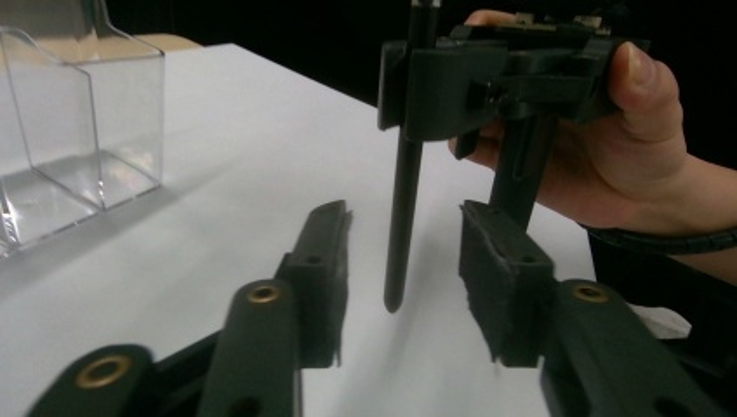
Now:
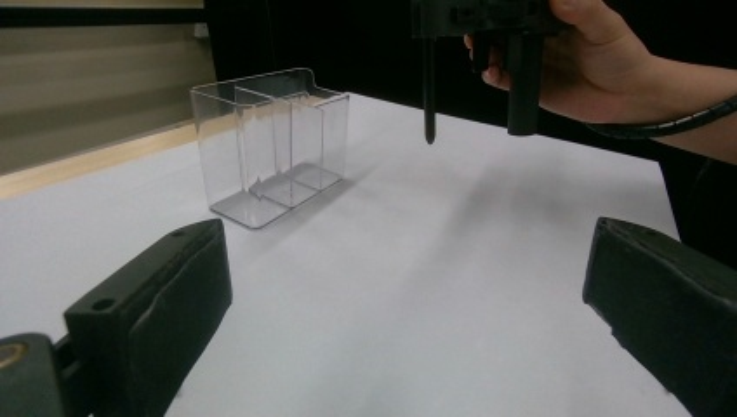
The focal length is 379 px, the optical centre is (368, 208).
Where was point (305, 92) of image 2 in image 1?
[85, 34]
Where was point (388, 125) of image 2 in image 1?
[271, 102]
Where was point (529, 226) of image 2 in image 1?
[429, 298]
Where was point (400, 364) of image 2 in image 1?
out of view
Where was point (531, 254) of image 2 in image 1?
[424, 358]
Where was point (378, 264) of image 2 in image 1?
hidden
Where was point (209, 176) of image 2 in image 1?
out of view
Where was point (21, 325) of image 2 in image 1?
out of view
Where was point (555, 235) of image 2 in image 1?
[462, 316]
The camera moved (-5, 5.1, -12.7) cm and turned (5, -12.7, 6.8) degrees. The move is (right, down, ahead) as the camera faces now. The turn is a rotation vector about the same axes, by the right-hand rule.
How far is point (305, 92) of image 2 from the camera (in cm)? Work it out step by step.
Same point in image 1: (85, 34)
Lens distortion: small
Without the rotation = (85, 34) rotated by (-5, 12.7, -6.8) degrees = (191, 116)
Disparity in x = 191 − 305 = -114 px
Pixels from centre = 191 − 368 = -177 px
Depth = (focal length × move right − pixels from centre × move ahead) / disparity = (379 × (-5) − (-177) × (-12.7)) / (-114) = (-1895 − 2247.9) / (-114) = -4142.9 / (-114) = 36.3 cm
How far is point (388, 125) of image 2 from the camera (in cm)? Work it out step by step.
Same point in image 1: (271, 102)
Lens distortion: small
Without the rotation = (271, 102) rotated by (-5, 12.7, -6.8) degrees = (349, 147)
Disparity in x = 349 − 388 = -39 px
Pixels from centre = 349 − 368 = -19 px
Depth = (focal length × move right − pixels from centre × move ahead) / disparity = (379 × (-5) − (-19) × (-12.7)) / (-39) = (-1895 − 241.3) / (-39) = -2136.3 / (-39) = 54.8 cm
